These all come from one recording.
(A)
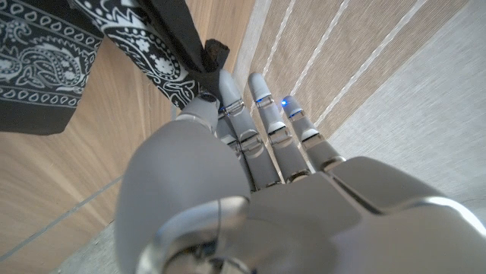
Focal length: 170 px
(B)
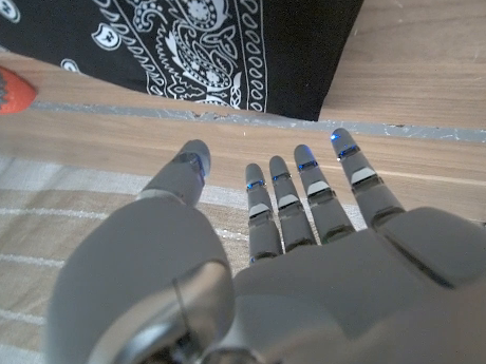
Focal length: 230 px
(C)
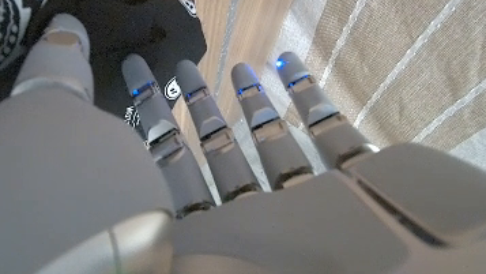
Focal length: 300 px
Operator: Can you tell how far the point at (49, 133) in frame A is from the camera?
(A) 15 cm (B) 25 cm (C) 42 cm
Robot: B
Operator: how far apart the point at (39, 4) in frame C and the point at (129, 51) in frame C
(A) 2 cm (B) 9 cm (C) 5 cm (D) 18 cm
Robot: C
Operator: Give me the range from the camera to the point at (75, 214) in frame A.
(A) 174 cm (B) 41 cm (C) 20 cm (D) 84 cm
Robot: B
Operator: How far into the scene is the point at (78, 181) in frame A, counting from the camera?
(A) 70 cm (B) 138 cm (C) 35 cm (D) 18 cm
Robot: C
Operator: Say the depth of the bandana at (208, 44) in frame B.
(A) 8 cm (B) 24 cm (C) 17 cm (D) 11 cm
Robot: C
